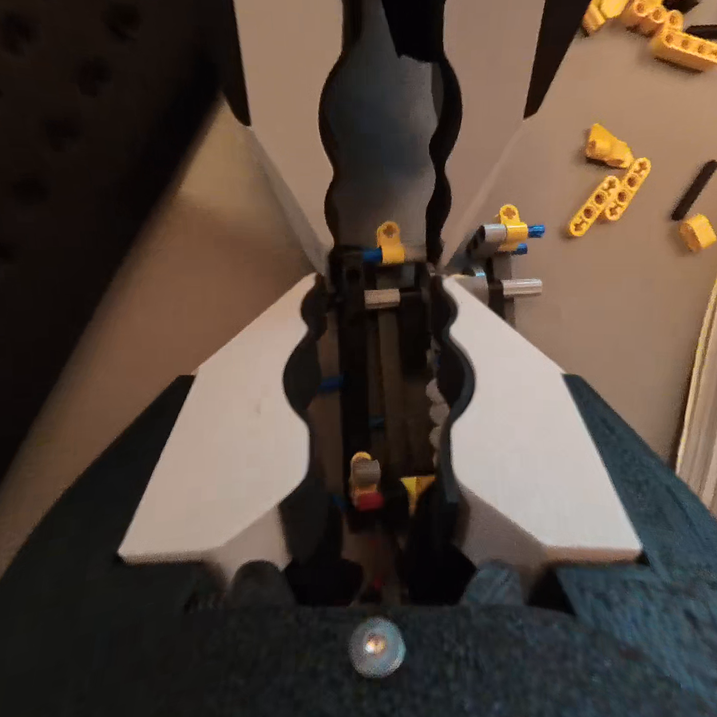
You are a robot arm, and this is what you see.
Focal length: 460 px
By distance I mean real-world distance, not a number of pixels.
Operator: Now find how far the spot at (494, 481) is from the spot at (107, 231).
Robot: 15.3 cm
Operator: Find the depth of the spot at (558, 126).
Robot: 18.5 cm
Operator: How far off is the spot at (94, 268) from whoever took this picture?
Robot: 16.4 cm
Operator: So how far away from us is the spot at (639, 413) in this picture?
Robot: 20.3 cm
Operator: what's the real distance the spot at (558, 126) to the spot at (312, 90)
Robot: 12.4 cm
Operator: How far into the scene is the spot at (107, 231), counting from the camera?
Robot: 16.1 cm
